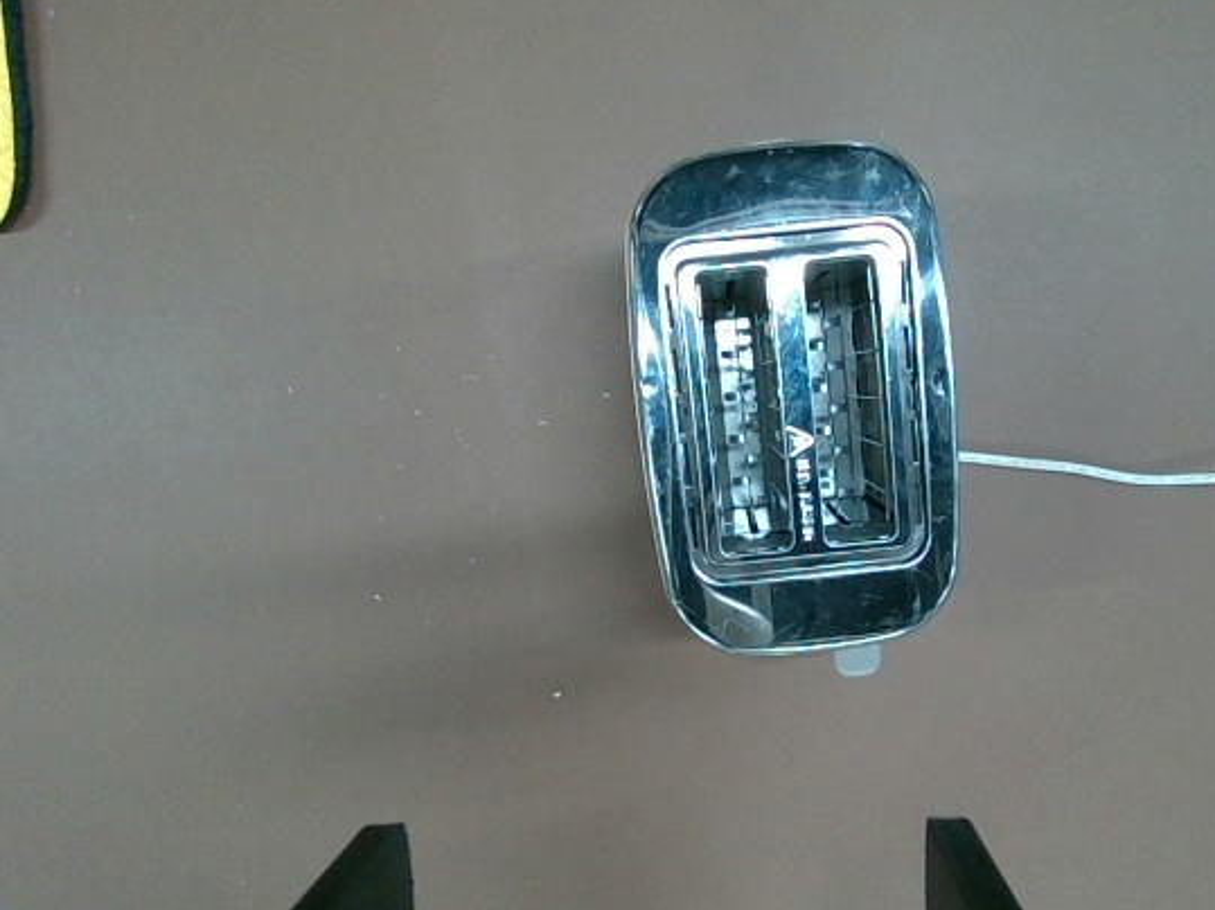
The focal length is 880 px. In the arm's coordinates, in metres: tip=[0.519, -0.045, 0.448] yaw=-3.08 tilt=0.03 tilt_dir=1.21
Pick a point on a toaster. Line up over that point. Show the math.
Toaster: at (790, 460)
Spot straight below the gripper: (706, 561)
Offset right in the picture: about 0.043 m
Offset up in the picture: about 0.048 m
Picture right, in the arm's axes = (cos(yaw), sin(yaw)) = (cos(-3.08), sin(-3.08)) = (-0.998, -0.062)
Picture up, in the arm's axes = (-sin(yaw), cos(yaw)) = (0.062, -0.998)
Move = offset right * picture right + offset up * picture up = 0.043 * (-0.998, -0.062) + 0.048 * (0.062, -0.998) = (-0.040, -0.051) m
New position = tip + move = (0.519, -0.045) + (-0.040, -0.051) = (0.479, -0.096) m
Distance to move = sqrt((-0.040)^2 + (-0.051)^2) = 0.065 m
Lined up before the move (within 0.02 m)? 0.065 >= 0.02, so no
